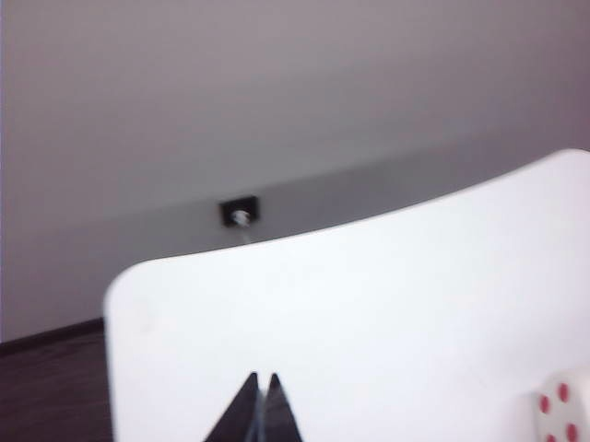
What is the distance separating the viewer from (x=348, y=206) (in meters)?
1.08

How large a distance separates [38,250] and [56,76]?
40.6cm

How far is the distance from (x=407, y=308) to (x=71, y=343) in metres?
1.02

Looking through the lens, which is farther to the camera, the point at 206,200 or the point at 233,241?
the point at 233,241

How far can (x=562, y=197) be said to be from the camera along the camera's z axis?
0.59 metres

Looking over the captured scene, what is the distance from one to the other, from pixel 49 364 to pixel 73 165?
64.4cm

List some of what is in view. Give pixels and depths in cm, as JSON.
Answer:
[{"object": "dice", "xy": [564, 409], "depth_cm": 34.6}, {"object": "small dark wall fitting", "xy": [241, 212], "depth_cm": 96.1}]

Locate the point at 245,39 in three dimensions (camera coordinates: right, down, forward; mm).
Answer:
(-91, -291, 668)

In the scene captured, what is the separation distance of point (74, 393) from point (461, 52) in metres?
1.19

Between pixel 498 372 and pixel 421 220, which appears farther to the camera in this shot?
pixel 421 220

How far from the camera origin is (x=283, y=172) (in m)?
0.92

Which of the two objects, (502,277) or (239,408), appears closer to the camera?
(239,408)

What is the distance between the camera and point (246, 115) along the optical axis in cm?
77.6

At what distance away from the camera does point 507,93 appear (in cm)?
95.5

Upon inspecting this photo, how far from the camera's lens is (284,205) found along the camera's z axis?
3.273 ft

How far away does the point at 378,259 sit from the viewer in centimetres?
51.0

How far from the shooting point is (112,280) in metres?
1.01

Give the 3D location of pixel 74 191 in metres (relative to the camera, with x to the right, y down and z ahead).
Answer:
(-0.426, -0.058, 0.783)
